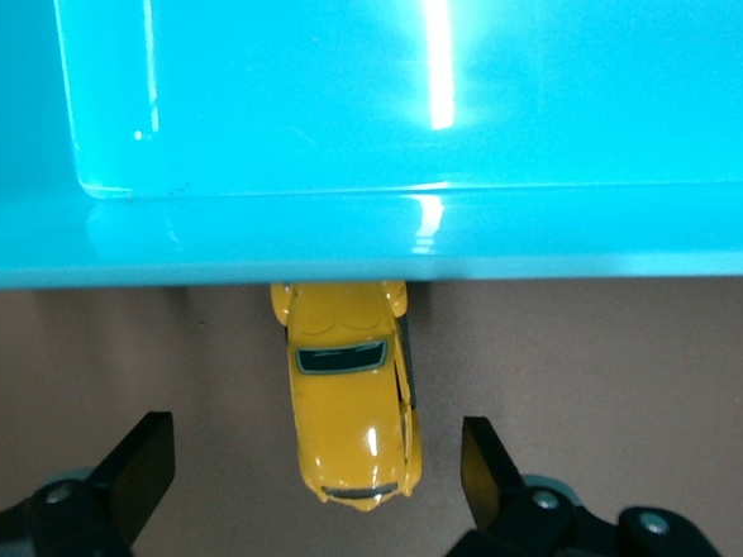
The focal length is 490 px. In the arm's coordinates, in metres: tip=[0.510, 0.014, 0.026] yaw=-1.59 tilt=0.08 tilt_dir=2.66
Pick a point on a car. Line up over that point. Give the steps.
Car: pixel (348, 406)
Where the gripper would land: (318, 444)
Offset right in the picture ≈ 0.011 m
Offset up in the picture ≈ 0.015 m
Picture right, in the arm's axes = (cos(yaw), sin(yaw)) = (cos(-1.59), sin(-1.59)) = (-0.019, -1.000)
Picture up, in the arm's axes = (-sin(yaw), cos(yaw)) = (1.000, -0.019)
Move = offset right * picture right + offset up * picture up = 0.011 * (-0.019, -1.000) + 0.015 * (1.000, -0.019) = (0.015, -0.011) m
New position = tip + move = (0.510, 0.014) + (0.015, -0.011) = (0.525, 0.003) m
Length of the move = sqrt(0.015^2 + (-0.011)^2) = 0.019 m
Lined up before moving (within 0.02 m)? 0.019 < 0.02, so yes
